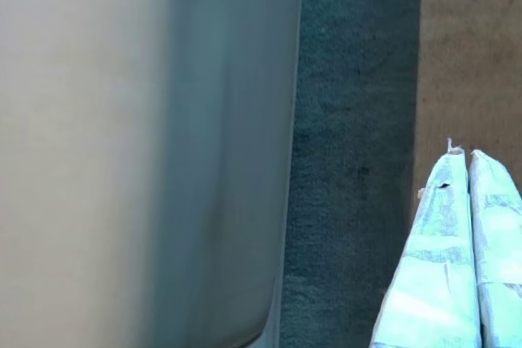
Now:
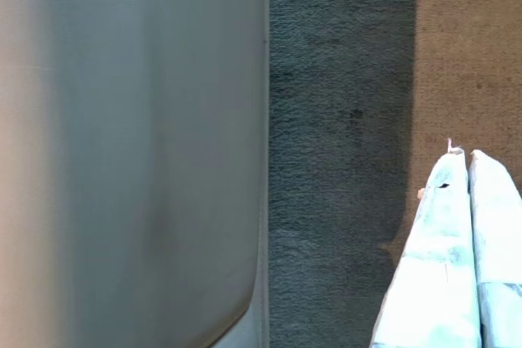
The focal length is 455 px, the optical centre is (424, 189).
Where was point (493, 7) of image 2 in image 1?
[482, 82]
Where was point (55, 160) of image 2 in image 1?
[161, 149]
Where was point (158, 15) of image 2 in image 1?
[230, 63]
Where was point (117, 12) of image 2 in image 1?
[208, 55]
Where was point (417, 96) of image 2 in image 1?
[417, 156]
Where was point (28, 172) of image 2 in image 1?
[144, 155]
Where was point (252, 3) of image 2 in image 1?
[287, 68]
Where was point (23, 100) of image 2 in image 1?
[149, 104]
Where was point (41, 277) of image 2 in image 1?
[139, 235]
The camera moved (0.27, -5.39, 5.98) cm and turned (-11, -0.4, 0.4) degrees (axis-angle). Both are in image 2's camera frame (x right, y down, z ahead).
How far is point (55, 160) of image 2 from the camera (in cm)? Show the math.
Match in image 1: (161, 149)
Lens distortion: too large to triangulate
Depth by eye ≈ 17.0 cm
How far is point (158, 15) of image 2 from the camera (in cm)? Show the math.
Match in image 1: (230, 63)
Lens distortion: small
Corrected for the turn = (230, 63) rotated by (11, 0.4, -0.4) degrees = (218, -36)
Disparity in x = 218 - 158 = 60 px
Pixels from centre = 218 - 424 = -206 px
Depth = (focal length * move right - pixels from centre * move ahead) / disparity = (455 * 0.27 - (-206) * 5.98) / 60 = (122.85 - (-1231.88)) / 60 = 1354.73 / 60 = 22.6 cm
